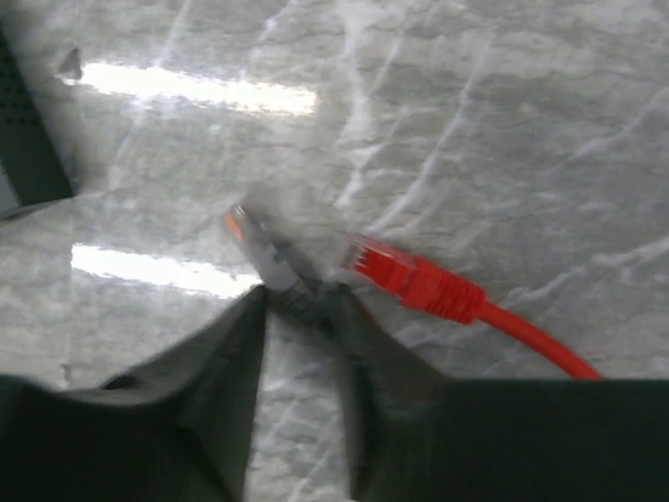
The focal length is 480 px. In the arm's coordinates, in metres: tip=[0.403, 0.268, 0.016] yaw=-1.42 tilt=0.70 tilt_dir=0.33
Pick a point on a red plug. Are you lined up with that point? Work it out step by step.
Red plug: at (410, 278)
Going straight down, the gripper lands at: (299, 297)
Offset right in the picture ≈ 0.034 m
Offset up in the picture ≈ 0.008 m
Picture right, in the arm's axes = (cos(yaw), sin(yaw)) = (cos(-1.42), sin(-1.42)) = (0.150, -0.989)
Picture up, in the arm's axes = (-sin(yaw), cos(yaw)) = (0.989, 0.150)
Move = offset right × picture right + offset up × picture up = 0.034 × (0.150, -0.989) + 0.008 × (0.989, 0.150) = (0.013, -0.032) m
Target = tip + move = (0.403, 0.268) + (0.013, -0.032) = (0.416, 0.236) m
Length of the move = √(0.013² + (-0.032)²) = 0.035 m
Lined up (within 0.02 m)? 0.035 ≥ 0.02, so no
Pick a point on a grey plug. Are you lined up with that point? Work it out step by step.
Grey plug: at (268, 257)
Going straight down, the gripper lands at: (299, 297)
Offset right in the picture ≈ -0.009 m
Offset up in the picture ≈ 0.014 m
Picture right, in the arm's axes = (cos(yaw), sin(yaw)) = (cos(-1.42), sin(-1.42)) = (0.150, -0.989)
Picture up, in the arm's axes = (-sin(yaw), cos(yaw)) = (0.989, 0.150)
Move = offset right × picture right + offset up × picture up = -0.009 × (0.150, -0.989) + 0.014 × (0.989, 0.150) = (0.012, 0.011) m
Target = tip + move = (0.403, 0.268) + (0.012, 0.011) = (0.415, 0.279) m
Length of the move = √(0.012² + 0.011²) = 0.016 m
Lined up (within 0.02 m)? 0.016 < 0.02, so yes
